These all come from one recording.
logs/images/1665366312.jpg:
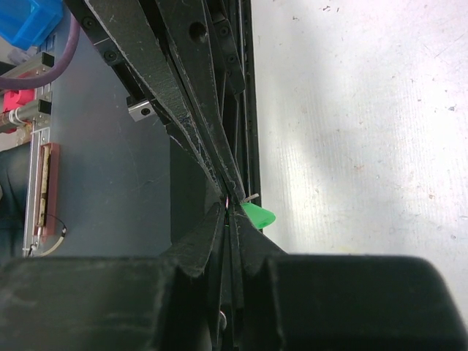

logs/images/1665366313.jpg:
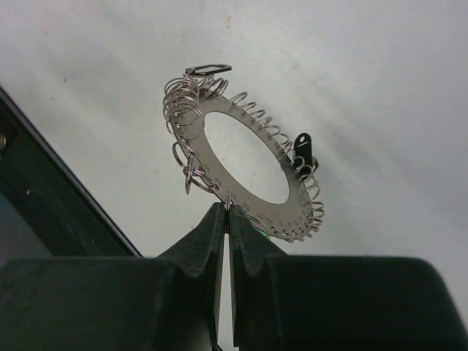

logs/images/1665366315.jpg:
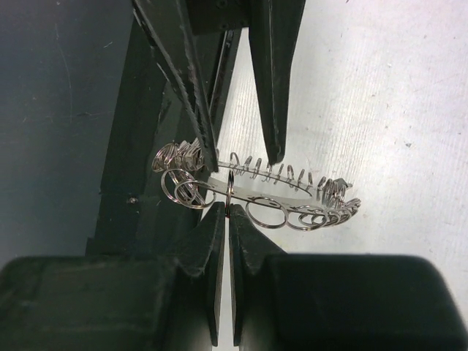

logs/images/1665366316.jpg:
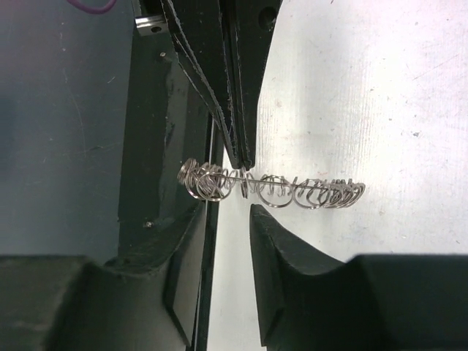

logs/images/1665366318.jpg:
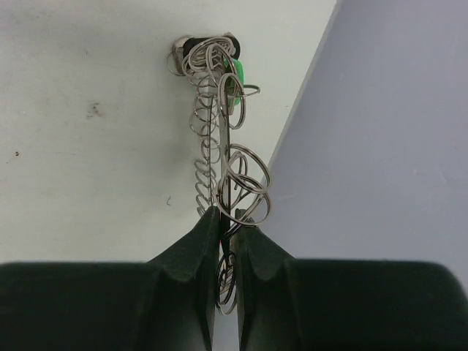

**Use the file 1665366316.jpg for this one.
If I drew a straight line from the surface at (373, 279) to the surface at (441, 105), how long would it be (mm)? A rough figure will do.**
355 millimeters

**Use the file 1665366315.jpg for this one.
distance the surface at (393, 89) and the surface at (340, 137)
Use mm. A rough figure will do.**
80 millimeters

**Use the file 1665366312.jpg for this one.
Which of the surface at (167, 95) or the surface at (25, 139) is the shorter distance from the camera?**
the surface at (167, 95)

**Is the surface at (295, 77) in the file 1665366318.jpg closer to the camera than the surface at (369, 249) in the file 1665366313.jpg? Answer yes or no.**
yes

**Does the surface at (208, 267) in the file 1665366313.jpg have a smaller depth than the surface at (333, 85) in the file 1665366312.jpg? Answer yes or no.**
yes

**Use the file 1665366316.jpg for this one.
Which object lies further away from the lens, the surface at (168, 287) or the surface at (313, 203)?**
the surface at (313, 203)

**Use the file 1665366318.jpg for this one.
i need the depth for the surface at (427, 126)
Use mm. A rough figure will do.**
254 millimeters

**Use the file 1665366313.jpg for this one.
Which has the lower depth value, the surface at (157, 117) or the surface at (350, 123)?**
the surface at (350, 123)

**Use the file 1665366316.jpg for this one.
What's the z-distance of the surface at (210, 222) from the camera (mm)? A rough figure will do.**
385 millimeters

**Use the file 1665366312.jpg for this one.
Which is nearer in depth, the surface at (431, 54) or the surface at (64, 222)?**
the surface at (431, 54)

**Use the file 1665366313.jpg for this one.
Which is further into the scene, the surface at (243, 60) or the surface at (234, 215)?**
the surface at (243, 60)

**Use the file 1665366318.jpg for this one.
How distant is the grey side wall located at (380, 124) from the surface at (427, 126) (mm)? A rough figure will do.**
40 millimeters

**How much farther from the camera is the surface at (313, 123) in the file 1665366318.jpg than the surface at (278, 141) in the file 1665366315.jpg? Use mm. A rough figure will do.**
208 millimeters

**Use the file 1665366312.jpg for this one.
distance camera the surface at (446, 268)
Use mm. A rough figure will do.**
283 millimeters

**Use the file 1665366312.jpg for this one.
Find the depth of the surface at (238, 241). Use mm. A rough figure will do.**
94 millimeters

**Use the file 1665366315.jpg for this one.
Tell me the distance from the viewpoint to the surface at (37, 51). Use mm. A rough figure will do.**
442 millimeters

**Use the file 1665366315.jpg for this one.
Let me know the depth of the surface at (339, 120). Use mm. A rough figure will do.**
341 millimeters

